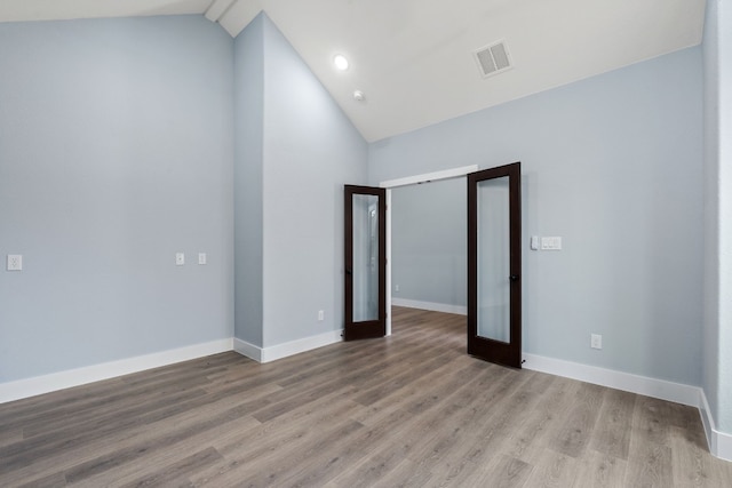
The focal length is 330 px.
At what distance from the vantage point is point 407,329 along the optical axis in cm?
511

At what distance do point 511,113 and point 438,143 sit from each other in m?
0.92

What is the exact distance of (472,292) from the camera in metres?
3.82

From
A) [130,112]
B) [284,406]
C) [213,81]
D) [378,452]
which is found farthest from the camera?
[213,81]

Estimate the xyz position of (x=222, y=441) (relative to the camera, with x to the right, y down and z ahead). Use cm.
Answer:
(-92, 126, 212)

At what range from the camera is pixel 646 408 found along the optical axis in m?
2.56

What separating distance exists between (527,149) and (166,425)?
398cm

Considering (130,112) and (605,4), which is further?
(130,112)

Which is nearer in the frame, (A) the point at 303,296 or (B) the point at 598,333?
(B) the point at 598,333

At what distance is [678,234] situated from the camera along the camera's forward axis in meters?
2.66

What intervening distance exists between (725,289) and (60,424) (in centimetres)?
436

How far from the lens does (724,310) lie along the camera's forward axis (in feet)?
6.30

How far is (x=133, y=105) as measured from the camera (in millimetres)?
3307

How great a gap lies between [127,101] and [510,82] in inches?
151

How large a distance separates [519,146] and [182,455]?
3.87m

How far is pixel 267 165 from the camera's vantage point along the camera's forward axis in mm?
3662

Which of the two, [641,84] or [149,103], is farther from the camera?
[149,103]

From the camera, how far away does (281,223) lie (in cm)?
381

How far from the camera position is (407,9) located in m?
3.18

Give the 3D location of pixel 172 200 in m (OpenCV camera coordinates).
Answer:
(-2.07, -0.46, 3.54)

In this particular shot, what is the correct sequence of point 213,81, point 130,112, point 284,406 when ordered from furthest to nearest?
point 213,81, point 130,112, point 284,406

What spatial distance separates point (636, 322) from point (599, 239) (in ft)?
2.50

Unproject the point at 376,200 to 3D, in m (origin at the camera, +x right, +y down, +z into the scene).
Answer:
(0.16, -0.63, 4.80)
